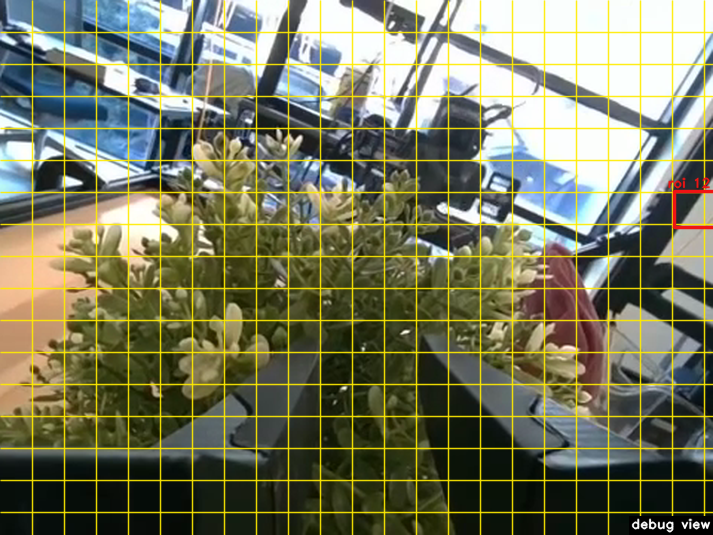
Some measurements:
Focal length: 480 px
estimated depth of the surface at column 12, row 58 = 2.83 m
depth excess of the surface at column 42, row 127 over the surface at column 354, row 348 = 3.09 m
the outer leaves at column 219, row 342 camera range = 0.12 m
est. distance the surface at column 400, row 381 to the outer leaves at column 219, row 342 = 0.05 m
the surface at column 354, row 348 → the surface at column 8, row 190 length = 3.39 m
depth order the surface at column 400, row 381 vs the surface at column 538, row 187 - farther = the surface at column 538, row 187
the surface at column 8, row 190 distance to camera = 2.75 m
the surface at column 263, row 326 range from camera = 0.13 m
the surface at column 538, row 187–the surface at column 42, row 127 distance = 3.67 m
